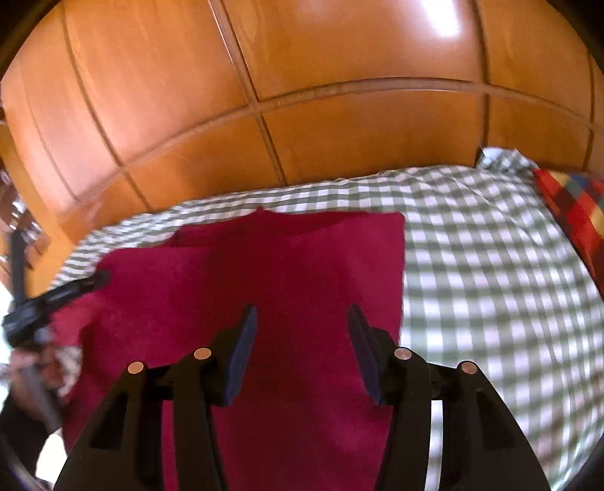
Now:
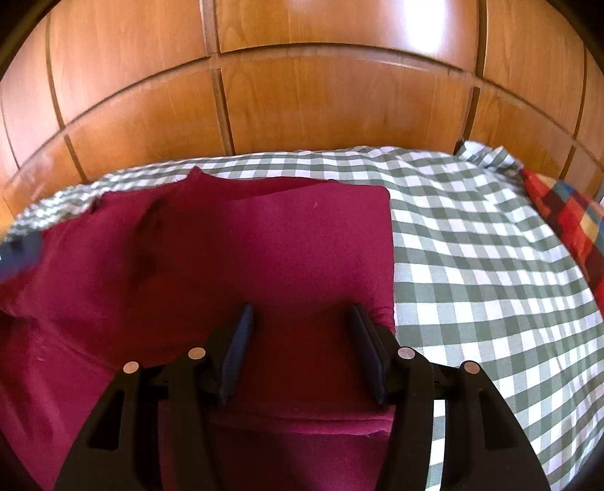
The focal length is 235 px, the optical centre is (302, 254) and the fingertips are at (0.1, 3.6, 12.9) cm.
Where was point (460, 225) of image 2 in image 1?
[468, 237]
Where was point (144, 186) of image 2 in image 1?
[215, 219]
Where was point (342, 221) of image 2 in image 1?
[367, 246]
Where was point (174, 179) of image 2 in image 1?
[242, 214]
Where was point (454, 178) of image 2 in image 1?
[467, 194]
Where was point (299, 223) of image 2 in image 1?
[328, 251]
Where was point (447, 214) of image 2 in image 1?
[457, 228]
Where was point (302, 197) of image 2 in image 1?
[339, 230]
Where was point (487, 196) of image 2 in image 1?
[498, 205]
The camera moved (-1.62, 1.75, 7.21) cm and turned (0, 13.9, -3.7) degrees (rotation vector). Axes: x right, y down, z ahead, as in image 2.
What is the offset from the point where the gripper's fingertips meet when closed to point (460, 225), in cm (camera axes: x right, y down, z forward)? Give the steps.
In image 1: (468, 237)
Lens distortion: too large to triangulate
Depth ≈ 17.6 cm
Right of the camera ≈ 14.3 cm
Down from the camera ≈ -2.6 cm
Offset = (right, down, depth) − fingertips = (14.3, -2.6, 17.6) − (0.1, 3.6, 12.9) = (14.2, -6.2, 4.7) cm
Would the fingertips close on that exact spot? no
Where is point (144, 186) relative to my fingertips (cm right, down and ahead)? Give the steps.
In image 1: (215, 219)
Lens distortion: too large to triangulate
Depth ≈ 23.4 cm
Right of the camera ≈ -19.7 cm
Down from the camera ≈ -8.4 cm
Offset = (right, down, depth) − fingertips = (-19.7, -8.4, 23.4) − (0.1, 3.6, 12.9) = (-19.8, -12.0, 10.5) cm
Would the fingertips close on that exact spot? no
